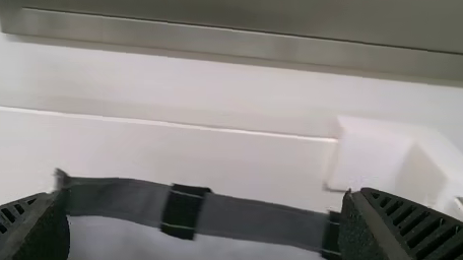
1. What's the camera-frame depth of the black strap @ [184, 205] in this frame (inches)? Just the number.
10.8
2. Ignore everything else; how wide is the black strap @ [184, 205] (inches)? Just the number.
0.9
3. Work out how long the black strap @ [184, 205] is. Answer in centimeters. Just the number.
3.7
